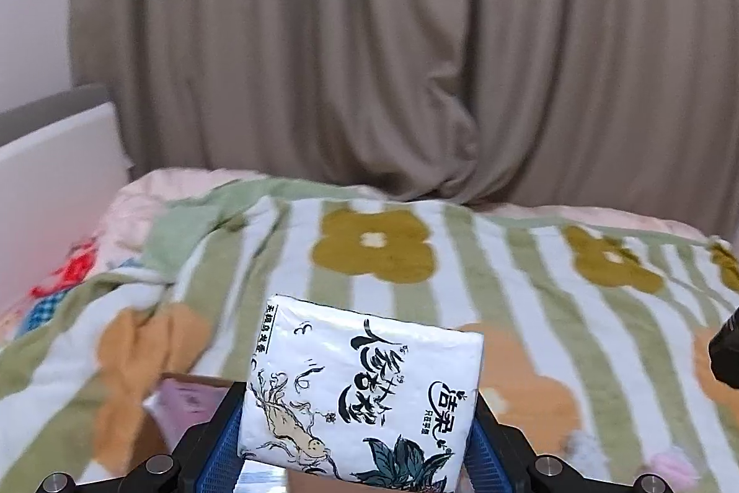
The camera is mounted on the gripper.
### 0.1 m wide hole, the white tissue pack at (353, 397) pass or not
Yes.

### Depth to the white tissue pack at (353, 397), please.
Roughly 0.095 m.

